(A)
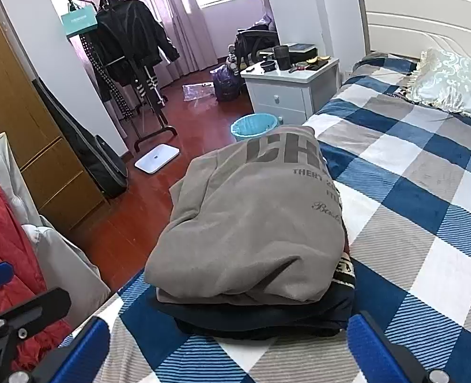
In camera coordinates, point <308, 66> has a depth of 1.52 m.
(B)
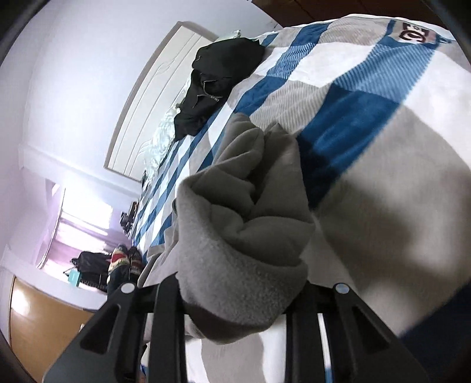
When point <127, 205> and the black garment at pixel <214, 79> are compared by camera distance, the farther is point <127, 205>.
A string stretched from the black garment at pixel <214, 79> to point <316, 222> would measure 0.60 m.
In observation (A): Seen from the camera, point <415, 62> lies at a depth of 1.17 m.
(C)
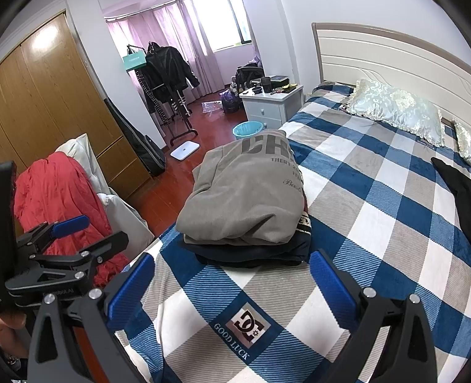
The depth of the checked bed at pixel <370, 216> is 0.52 m.
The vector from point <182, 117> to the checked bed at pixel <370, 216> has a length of 2.29 m.
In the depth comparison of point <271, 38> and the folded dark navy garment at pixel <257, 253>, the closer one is the folded dark navy garment at pixel <257, 253>.
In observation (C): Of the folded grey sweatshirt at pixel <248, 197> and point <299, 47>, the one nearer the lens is the folded grey sweatshirt at pixel <248, 197>.
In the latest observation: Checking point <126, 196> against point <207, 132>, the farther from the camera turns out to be point <207, 132>.
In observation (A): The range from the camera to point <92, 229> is 1.73 m.
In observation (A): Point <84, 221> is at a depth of 1.73 m.
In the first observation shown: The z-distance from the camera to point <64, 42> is 1.57 m.
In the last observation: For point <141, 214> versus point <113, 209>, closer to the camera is point <113, 209>.
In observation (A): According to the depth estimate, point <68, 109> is 1.72 m from the camera.
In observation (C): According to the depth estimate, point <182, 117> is 2.22 m from the camera.
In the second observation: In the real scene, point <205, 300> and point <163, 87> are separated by 1.85 m, point to point.
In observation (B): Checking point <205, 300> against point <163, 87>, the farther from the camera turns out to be point <163, 87>.
